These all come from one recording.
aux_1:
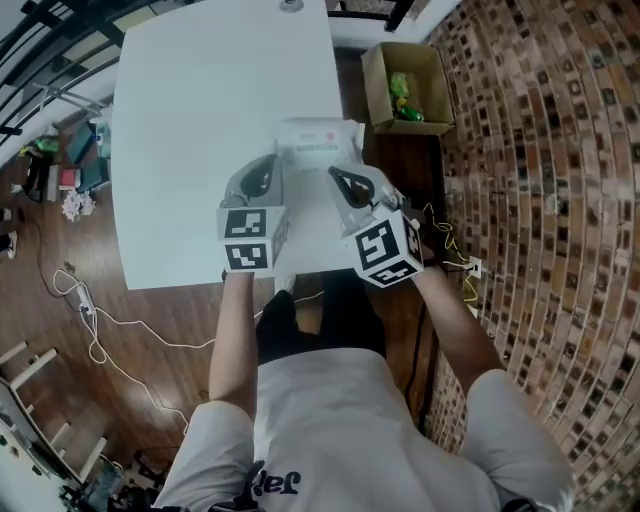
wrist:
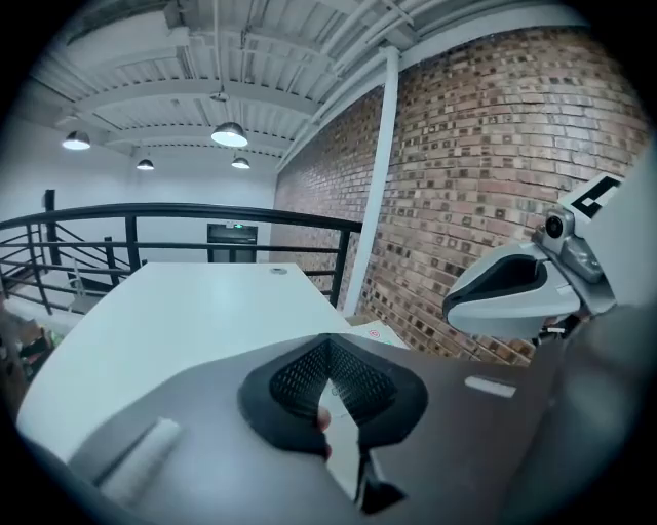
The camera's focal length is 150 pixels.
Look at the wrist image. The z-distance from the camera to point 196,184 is four hundred one centimetres.
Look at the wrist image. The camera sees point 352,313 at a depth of one hundred thirteen centimetres.
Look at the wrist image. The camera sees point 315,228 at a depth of two hundred eleven centimetres.
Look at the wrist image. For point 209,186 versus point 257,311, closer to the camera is point 257,311.
